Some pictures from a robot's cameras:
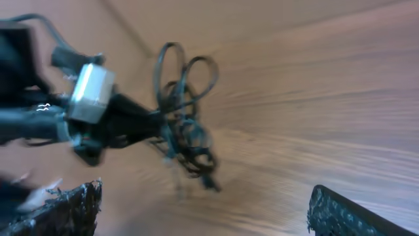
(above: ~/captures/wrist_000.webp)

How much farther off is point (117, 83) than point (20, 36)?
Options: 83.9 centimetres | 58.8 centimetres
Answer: 83.9 centimetres
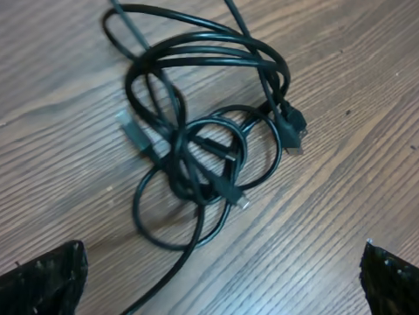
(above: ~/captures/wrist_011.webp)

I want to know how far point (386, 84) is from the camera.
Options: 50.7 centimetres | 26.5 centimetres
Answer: 26.5 centimetres
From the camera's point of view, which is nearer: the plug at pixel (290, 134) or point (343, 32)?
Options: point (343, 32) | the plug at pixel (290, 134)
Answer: the plug at pixel (290, 134)
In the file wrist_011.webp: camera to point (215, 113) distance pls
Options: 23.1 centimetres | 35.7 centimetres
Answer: 23.1 centimetres
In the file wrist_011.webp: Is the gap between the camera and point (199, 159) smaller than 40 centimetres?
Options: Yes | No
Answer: Yes
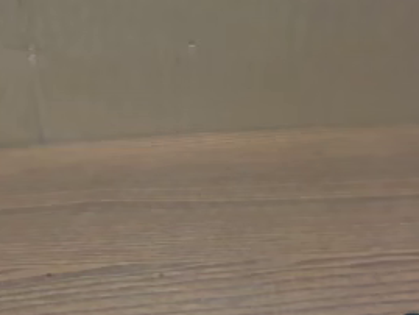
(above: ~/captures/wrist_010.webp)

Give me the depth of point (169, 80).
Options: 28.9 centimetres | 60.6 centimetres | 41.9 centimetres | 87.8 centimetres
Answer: 60.6 centimetres
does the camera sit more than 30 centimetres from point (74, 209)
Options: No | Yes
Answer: Yes
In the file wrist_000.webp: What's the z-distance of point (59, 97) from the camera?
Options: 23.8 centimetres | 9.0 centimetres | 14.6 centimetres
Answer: 23.8 centimetres
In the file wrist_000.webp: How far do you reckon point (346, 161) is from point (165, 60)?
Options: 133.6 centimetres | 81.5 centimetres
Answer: 81.5 centimetres
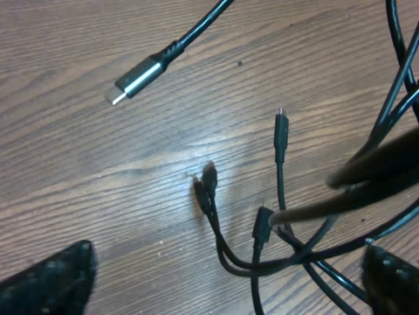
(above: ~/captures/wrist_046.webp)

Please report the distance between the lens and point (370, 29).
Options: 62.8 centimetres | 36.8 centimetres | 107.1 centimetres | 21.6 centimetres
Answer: 36.8 centimetres
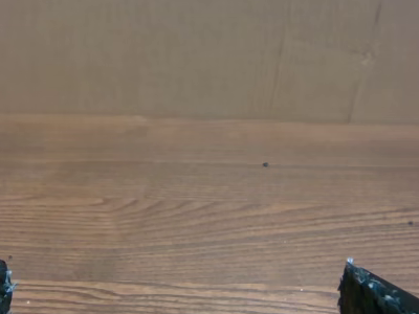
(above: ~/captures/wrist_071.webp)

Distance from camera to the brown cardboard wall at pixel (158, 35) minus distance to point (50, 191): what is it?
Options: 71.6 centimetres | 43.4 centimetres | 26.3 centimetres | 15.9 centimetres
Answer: 15.9 centimetres
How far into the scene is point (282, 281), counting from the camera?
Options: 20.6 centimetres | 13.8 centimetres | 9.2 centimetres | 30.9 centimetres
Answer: 30.9 centimetres
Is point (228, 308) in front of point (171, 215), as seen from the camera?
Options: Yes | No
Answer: Yes
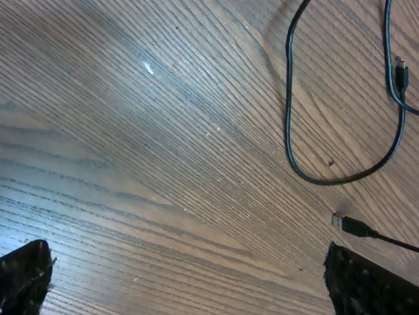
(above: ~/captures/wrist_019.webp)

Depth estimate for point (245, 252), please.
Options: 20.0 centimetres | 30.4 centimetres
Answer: 30.4 centimetres
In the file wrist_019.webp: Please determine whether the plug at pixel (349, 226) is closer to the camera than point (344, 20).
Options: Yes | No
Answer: No
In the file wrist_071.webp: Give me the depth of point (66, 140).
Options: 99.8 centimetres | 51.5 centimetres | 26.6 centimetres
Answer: 51.5 centimetres
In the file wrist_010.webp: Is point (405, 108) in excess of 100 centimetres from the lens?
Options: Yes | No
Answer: No
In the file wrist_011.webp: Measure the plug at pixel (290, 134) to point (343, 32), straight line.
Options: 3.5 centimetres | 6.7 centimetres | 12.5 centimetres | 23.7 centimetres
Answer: 12.5 centimetres
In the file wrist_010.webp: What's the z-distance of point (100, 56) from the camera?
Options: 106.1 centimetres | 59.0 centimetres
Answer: 59.0 centimetres
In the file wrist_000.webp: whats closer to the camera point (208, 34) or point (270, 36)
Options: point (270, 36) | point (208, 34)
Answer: point (270, 36)
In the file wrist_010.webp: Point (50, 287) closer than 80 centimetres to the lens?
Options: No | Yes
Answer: Yes
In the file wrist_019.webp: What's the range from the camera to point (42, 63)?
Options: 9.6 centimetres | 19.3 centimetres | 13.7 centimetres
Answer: 19.3 centimetres
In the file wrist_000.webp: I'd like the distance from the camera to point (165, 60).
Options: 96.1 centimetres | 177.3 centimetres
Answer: 96.1 centimetres
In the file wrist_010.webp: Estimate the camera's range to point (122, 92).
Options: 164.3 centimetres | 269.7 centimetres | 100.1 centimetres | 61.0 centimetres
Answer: 61.0 centimetres
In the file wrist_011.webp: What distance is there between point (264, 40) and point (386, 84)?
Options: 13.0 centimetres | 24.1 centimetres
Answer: 13.0 centimetres
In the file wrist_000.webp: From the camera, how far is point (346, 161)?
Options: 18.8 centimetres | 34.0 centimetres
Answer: 34.0 centimetres
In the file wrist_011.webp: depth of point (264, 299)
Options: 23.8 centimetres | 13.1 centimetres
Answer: 23.8 centimetres
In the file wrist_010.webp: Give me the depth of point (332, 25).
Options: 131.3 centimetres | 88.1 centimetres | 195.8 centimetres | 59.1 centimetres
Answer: 59.1 centimetres
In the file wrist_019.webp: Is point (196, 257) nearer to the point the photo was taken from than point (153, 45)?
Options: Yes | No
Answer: No
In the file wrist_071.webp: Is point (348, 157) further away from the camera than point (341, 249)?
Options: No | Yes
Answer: Yes
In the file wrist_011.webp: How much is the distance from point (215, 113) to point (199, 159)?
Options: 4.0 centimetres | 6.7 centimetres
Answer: 4.0 centimetres
